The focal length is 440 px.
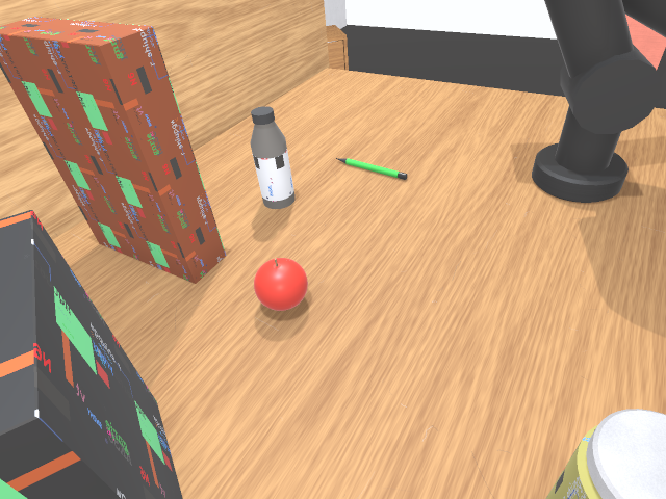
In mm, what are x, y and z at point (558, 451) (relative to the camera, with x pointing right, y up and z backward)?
(186, -167, -361)

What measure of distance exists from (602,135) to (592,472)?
0.481m

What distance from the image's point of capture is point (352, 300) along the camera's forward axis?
0.506m

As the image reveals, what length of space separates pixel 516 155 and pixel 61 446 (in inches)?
28.45

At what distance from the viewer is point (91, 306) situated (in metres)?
0.323

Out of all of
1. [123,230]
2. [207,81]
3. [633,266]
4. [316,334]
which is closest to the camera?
[316,334]

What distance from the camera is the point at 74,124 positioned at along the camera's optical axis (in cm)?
46.1

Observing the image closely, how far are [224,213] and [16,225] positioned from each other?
40.1 centimetres

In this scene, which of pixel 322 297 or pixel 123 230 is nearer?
pixel 322 297

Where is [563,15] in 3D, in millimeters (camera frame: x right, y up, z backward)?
(263, 268, -498)

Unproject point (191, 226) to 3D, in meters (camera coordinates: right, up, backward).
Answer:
(-0.166, 0.028, -0.515)

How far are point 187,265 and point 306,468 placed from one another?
27.6cm

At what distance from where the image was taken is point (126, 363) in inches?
14.21

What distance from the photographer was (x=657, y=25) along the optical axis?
538 mm

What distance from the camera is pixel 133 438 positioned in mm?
285

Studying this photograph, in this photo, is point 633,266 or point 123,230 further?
point 123,230

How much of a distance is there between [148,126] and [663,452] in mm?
462

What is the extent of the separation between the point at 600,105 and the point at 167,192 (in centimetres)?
51.9

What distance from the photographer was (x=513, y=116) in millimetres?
828

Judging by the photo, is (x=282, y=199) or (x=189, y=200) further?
(x=282, y=199)

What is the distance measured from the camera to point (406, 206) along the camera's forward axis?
63.8cm

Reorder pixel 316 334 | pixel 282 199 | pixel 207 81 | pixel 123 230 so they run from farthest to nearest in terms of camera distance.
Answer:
pixel 207 81, pixel 282 199, pixel 123 230, pixel 316 334

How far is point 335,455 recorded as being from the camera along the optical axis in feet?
1.223
